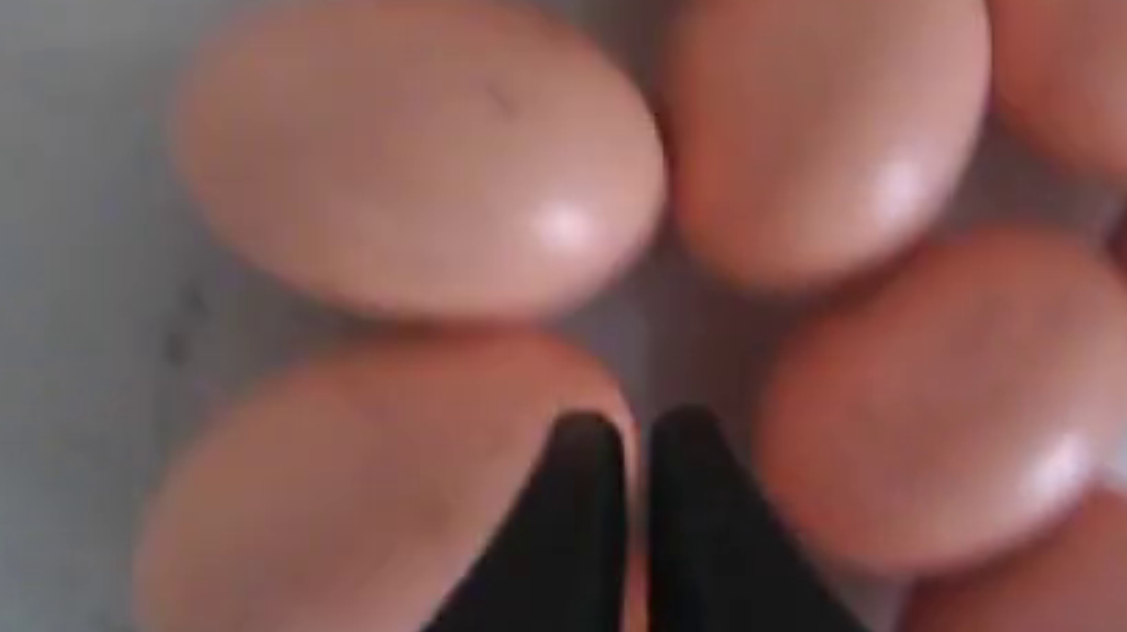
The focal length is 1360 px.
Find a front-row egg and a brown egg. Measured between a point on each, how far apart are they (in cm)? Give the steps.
Front-row egg: at (824, 64), depth ≈ 16.7 cm
Brown egg: at (415, 147), depth ≈ 14.6 cm
Difference across the image ≈ 4.8 cm
Depth difference = 16.7 − 14.6 = 2.1 cm
Total distance = √(difference across the image² + depth difference²) = √(4.8² + 2.1²) = 5.2 cm
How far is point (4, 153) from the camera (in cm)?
17.3
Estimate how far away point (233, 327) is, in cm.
18.1
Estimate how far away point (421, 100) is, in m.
0.146
